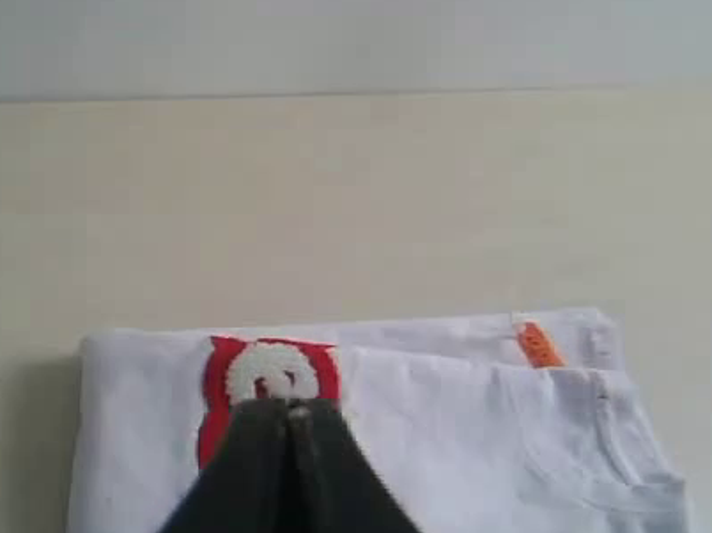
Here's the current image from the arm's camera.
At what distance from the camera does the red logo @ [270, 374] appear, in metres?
0.427
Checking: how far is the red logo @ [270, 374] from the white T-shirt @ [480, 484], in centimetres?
11.8
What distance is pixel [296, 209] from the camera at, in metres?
0.577
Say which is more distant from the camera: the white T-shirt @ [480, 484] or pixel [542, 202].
pixel [542, 202]
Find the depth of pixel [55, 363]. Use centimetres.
45.0
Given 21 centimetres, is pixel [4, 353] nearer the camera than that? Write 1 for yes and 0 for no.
0
